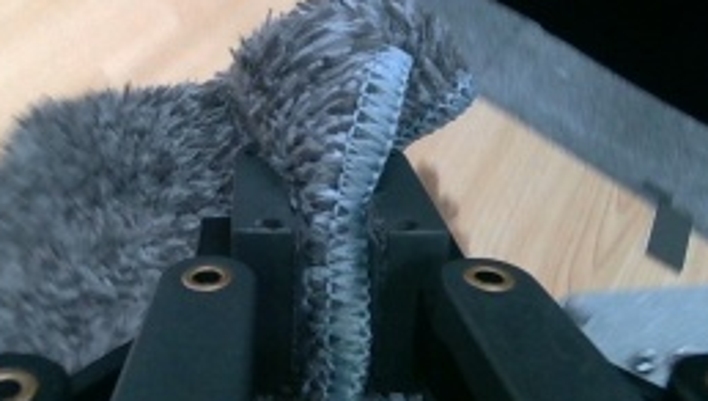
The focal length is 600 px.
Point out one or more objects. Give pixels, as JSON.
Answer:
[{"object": "grey fuzzy cloth", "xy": [108, 210]}]

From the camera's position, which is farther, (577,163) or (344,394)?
(577,163)

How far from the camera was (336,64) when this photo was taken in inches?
4.07

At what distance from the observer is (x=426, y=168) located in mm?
346

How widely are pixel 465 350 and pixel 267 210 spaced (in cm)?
3.7

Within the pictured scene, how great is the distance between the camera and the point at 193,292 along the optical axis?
7.3 centimetres

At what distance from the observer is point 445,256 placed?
0.088m

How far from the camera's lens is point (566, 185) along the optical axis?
0.369 m

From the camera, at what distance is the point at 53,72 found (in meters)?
0.308

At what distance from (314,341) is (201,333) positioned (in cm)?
2.8

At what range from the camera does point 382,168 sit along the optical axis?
0.104 metres

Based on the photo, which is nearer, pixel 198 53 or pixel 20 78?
pixel 20 78

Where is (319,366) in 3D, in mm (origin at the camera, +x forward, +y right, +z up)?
(90, -5, -25)

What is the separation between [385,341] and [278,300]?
0.055 feet

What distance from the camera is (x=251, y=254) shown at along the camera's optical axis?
8.6 centimetres

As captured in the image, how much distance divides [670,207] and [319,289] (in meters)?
0.356

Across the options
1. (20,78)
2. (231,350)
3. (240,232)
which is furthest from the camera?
(20,78)

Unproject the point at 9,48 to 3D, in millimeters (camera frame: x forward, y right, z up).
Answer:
(308, -191, 85)
